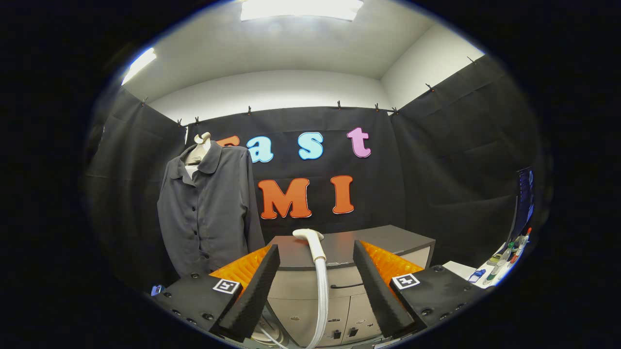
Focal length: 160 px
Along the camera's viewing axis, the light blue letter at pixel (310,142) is 1.238 m out.
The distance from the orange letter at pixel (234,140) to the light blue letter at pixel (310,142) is 0.652 m.
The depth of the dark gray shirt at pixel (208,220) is 0.439 m.
